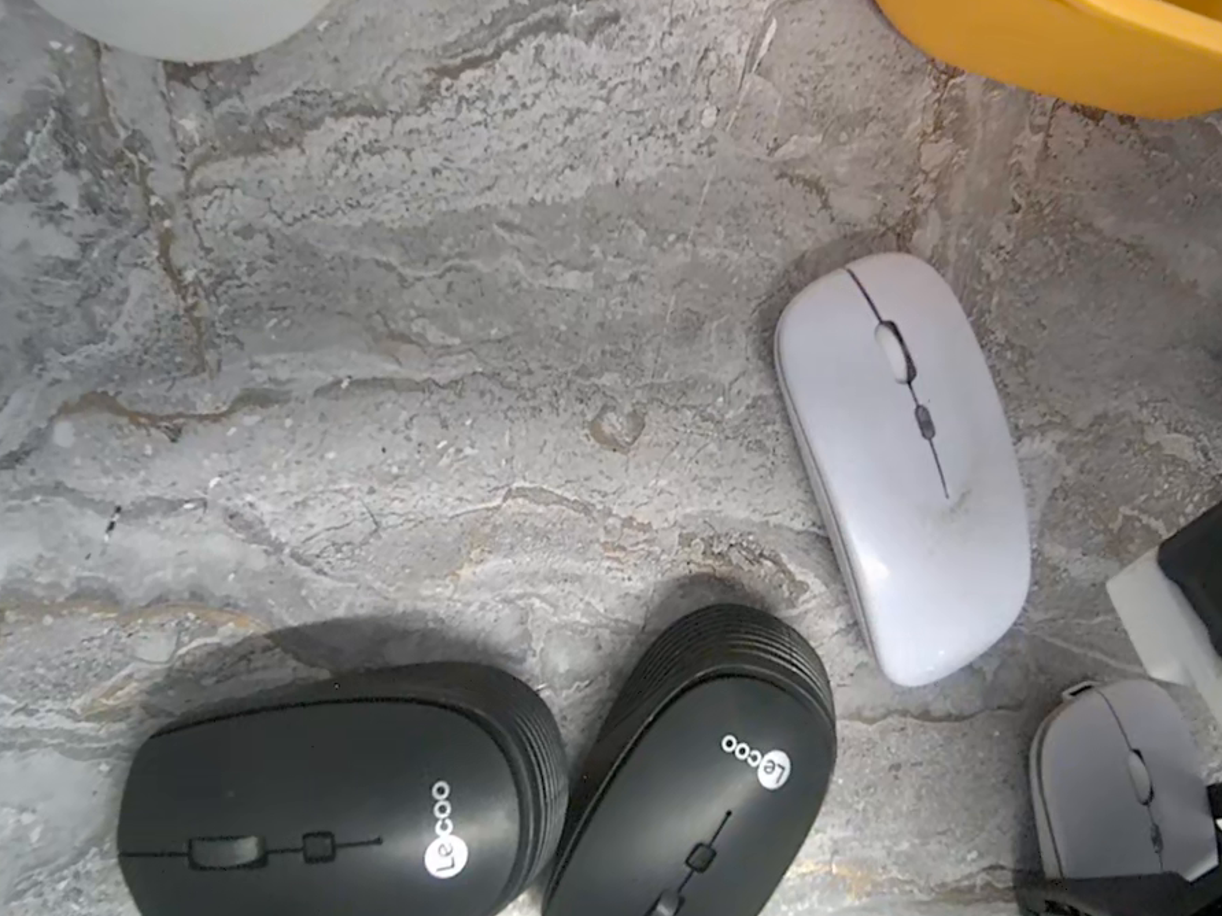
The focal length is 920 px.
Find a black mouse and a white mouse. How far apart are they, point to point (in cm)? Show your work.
Black mouse: at (709, 760), depth ≈ 22.1 cm
White mouse: at (883, 372), depth ≈ 23.4 cm
Difference in the image plane ≈ 10.1 cm
Depth difference = 23.4 − 22.1 = 1.3 cm
Total distance = √(difference in the image plane² + depth difference²) = √(10.1² + 1.3²) = 10.2 cm
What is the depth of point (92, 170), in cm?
19.3
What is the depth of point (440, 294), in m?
0.219
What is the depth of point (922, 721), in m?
0.277
